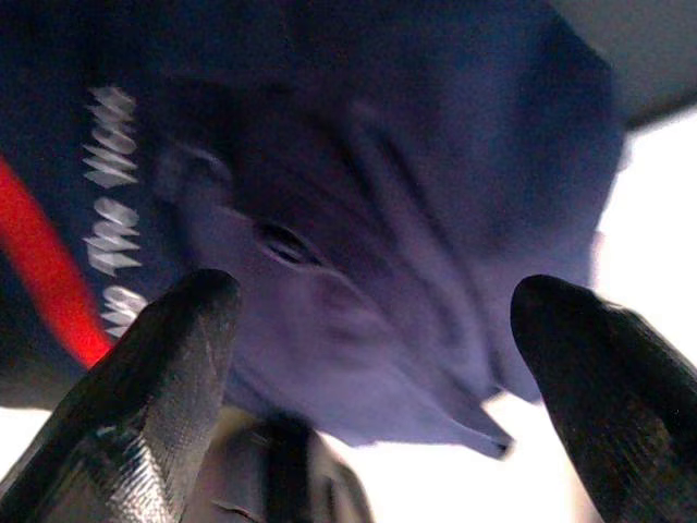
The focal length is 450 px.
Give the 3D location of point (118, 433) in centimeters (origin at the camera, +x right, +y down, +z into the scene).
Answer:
(-2.9, 2.1, 5.4)

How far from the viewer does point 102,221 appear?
166 mm

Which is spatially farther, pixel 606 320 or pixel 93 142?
pixel 93 142

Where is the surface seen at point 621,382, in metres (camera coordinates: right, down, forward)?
(0.040, 0.018, 0.064)

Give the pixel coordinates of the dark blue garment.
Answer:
(359, 218)

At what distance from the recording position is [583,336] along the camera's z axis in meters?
0.075

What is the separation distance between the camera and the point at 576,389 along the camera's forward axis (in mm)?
73

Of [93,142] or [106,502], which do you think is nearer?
[106,502]

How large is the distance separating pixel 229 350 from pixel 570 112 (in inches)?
3.98

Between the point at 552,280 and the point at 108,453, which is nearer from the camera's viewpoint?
the point at 108,453

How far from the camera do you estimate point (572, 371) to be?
0.247ft

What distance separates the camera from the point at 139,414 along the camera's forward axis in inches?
2.23

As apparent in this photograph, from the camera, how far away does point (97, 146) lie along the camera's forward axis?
0.514ft

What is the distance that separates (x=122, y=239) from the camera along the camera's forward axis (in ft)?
0.551

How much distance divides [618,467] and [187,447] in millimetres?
65

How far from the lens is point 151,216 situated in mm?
165

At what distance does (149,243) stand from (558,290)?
0.470 feet
